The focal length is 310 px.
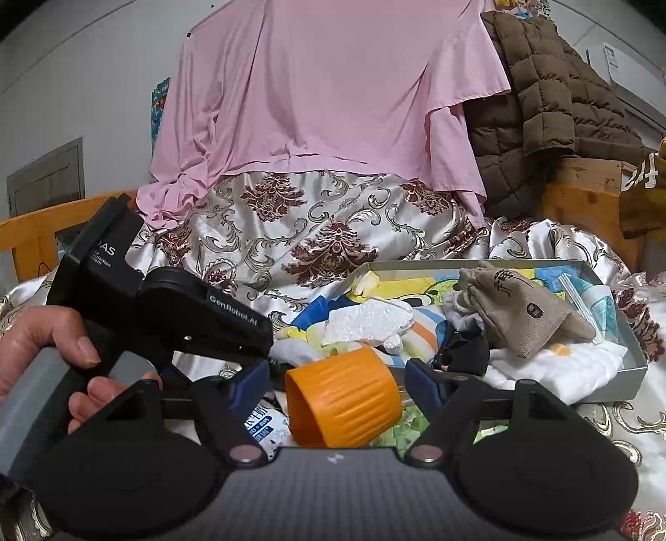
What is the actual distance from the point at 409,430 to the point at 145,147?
4.656ft

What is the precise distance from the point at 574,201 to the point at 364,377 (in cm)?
64.6

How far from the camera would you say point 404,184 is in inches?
25.93

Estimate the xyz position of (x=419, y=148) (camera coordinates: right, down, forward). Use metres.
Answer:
(0.265, -0.450, 0.895)

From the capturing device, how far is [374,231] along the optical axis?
0.591 meters

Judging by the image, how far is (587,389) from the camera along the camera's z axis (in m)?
0.136

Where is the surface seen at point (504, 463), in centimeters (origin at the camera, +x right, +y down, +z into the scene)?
(3.3, 3.4, 4.7)

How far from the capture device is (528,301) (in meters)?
0.187

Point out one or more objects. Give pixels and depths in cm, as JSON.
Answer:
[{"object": "orange ribbed cap", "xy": [341, 400], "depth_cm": 12.5}, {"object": "brown quilted jacket", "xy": [554, 107], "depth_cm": 46.0}, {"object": "pink sheet", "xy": [333, 91], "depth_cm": 90.7}]

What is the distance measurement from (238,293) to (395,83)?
3.011 feet

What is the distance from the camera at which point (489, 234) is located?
65.1cm

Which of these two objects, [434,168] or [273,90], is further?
[273,90]

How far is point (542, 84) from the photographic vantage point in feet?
1.540

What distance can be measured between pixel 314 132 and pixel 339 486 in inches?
40.74

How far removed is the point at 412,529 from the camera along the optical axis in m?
0.036

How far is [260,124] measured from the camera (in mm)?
950

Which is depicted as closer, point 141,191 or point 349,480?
point 349,480

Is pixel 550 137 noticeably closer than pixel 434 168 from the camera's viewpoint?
Yes
